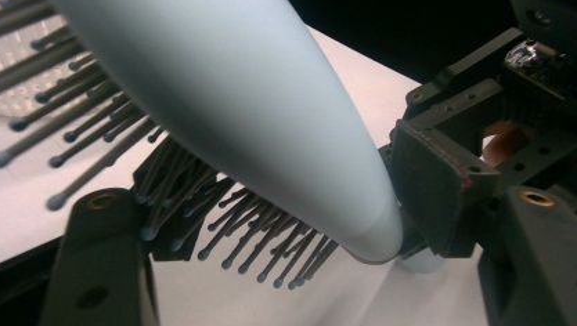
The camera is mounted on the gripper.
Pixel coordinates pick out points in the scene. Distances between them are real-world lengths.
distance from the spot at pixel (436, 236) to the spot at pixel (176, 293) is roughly 5.0 inches
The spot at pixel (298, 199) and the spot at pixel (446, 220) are 2.1 inches apart.
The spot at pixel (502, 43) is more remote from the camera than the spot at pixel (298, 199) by 2.1 inches.
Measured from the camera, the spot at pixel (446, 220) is 3.8 inches away.
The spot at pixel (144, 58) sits 1.7 inches from the camera.
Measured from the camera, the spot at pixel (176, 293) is 6.1 inches away.
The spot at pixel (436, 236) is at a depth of 4.3 inches.
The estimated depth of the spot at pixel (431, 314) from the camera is 7.2 inches.
